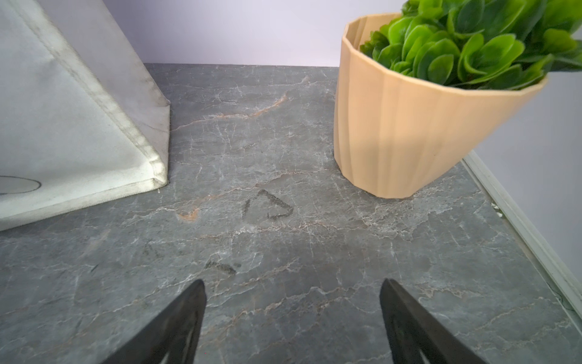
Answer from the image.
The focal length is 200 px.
### What's the depth of the spot at pixel (287, 286) in this frame? Round it. Write numbers in words.
sixteen centimetres

### distance camera the spot at pixel (97, 20)
Round it. Write numbers in words.
eighteen centimetres

### What's the z-distance of the spot at pixel (51, 160) from the camera? Round it. Write numbers in words.
sixteen centimetres

### Tell me the distance from the camera to the spot at pixel (189, 312). Round it. Write numbers in words.
nine centimetres

### distance from camera to the spot at pixel (116, 228)? Round it. Write numbers in words.
nineteen centimetres

### I want to know how far the spot at pixel (321, 207) is from the camera. Round it. Write numbers in words.
twenty centimetres

### Can you measure the spot at pixel (321, 207) to the spot at pixel (97, 20)? Round it. Write numbers in words.
twenty-five centimetres

### What's the depth of the spot at pixel (408, 186) in this frame? Round it. Write numbers in words.
eighteen centimetres

